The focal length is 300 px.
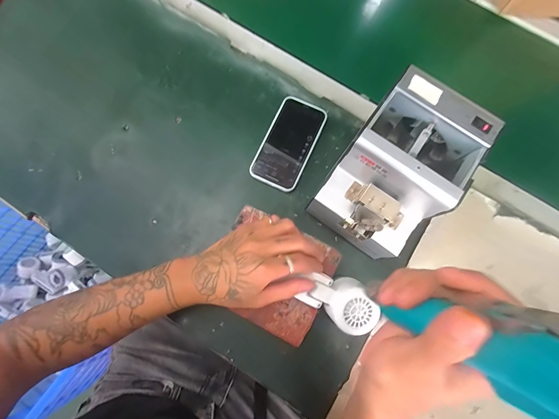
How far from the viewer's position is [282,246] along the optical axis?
0.331 metres

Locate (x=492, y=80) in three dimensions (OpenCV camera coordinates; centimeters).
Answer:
(45.2, -27.6, 65.2)

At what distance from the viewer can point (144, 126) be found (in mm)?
460

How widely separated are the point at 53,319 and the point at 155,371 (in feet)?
0.740

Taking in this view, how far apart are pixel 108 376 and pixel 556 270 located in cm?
73.0

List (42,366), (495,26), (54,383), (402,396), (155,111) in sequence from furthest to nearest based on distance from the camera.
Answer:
(54,383) → (495,26) → (155,111) → (42,366) → (402,396)

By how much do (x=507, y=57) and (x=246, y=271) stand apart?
68.5cm

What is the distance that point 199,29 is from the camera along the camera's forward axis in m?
0.485

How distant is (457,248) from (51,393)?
89.4 cm

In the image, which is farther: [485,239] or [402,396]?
[485,239]

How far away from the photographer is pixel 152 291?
1.105 ft

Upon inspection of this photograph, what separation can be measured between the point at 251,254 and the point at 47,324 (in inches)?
9.49

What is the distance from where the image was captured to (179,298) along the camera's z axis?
1.109 ft

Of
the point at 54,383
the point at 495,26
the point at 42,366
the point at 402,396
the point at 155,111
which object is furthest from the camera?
the point at 54,383

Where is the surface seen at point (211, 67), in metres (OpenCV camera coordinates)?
(-0.113, -0.234, 0.486)

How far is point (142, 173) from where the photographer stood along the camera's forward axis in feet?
1.463

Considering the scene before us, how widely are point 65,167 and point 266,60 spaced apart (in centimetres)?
35.3

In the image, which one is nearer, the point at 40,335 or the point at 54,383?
the point at 40,335

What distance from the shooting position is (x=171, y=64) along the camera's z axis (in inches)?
19.03

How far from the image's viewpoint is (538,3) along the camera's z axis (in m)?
0.552

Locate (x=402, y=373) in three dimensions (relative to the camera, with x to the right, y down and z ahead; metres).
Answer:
(0.080, 0.107, 0.203)

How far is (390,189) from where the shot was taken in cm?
37.2

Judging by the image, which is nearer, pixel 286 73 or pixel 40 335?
pixel 40 335
